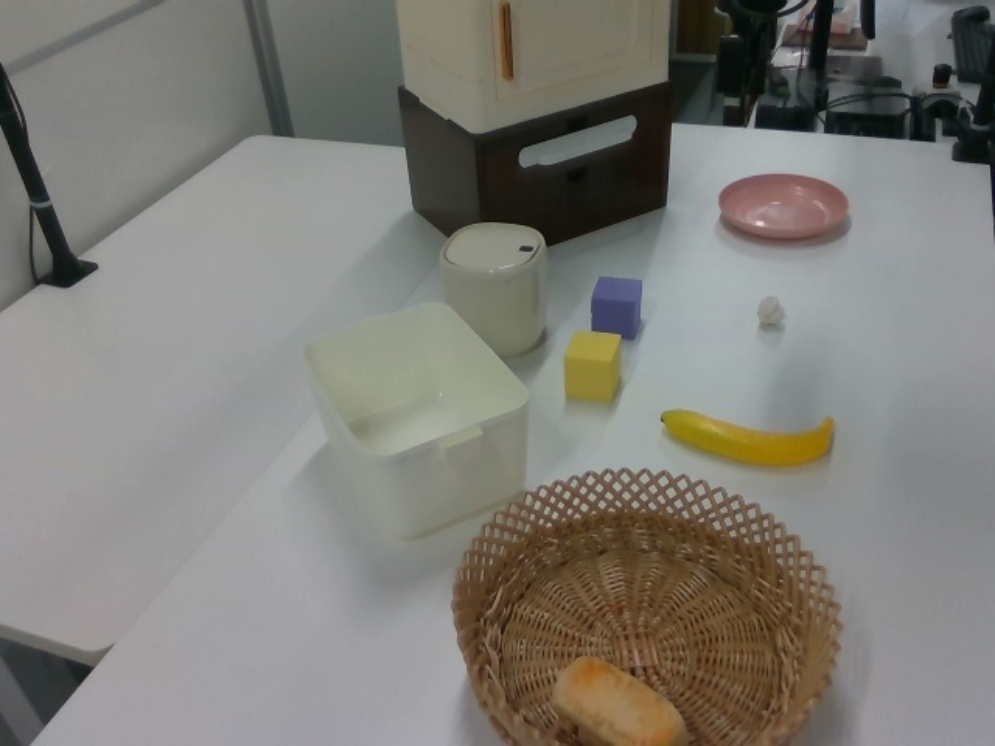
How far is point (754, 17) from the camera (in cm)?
98.2
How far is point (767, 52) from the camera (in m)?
1.065
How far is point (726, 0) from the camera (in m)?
0.986
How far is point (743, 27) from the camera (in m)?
0.990
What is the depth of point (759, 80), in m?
1.098
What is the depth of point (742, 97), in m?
1.022
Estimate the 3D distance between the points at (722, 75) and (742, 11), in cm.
6.6
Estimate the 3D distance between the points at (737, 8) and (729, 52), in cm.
4.7
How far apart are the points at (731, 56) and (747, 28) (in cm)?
3.7
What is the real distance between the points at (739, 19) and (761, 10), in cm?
2.3
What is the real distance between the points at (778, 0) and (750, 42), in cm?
4.8
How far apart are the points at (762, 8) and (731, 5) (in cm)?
3.2
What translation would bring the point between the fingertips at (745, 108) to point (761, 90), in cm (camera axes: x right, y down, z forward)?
2.4, -2.7, 2.4
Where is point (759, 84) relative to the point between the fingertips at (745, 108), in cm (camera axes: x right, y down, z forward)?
2.2, -3.3, 2.1
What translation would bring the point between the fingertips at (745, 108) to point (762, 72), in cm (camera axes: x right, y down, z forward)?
2.2, -4.4, 1.1
